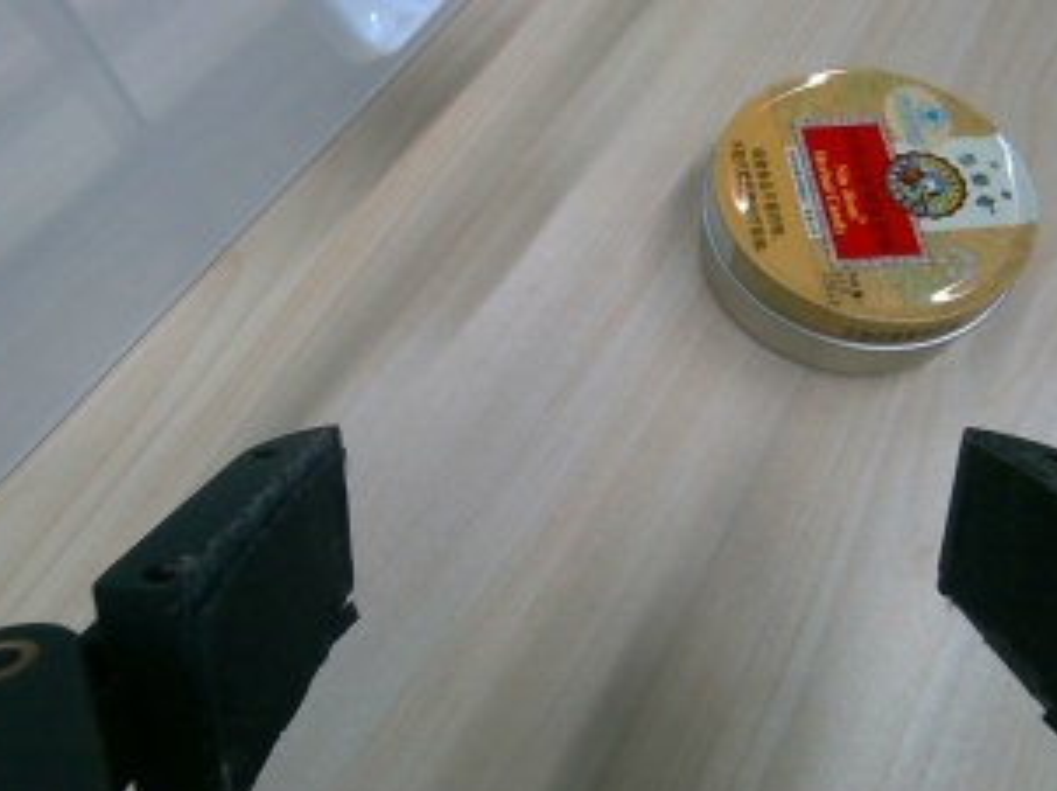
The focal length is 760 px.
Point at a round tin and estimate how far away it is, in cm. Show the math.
Position in the image: (873, 211)
Opposite edges: (705, 222), (1034, 222)
Apparent size = 1034 - 705 = 329 px
Actual size ~ 6.9 cm
Distance = focal length * actual size / apparent size = 760 * 6.9 / 329 = 15.9 cm
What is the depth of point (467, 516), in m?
0.158
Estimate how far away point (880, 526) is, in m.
0.159
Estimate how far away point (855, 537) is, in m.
0.158
